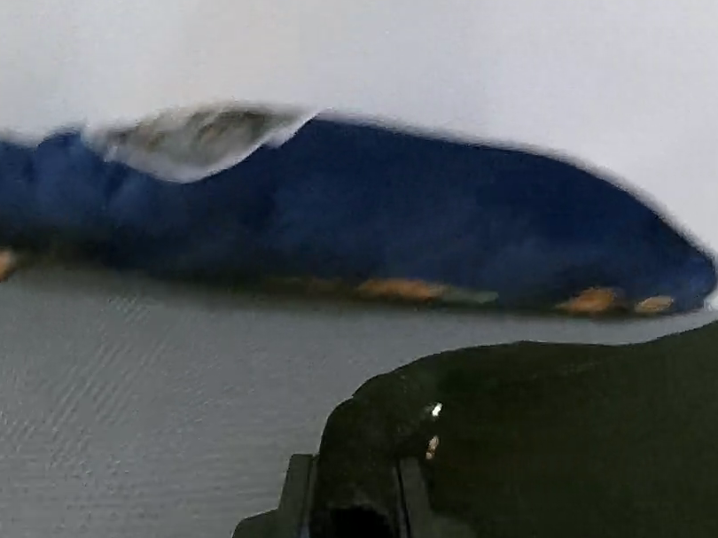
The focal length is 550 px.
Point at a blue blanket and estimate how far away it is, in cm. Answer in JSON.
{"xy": [238, 191], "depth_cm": 31.4}
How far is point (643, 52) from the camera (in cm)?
42.9
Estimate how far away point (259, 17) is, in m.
0.35
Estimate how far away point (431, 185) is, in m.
0.36
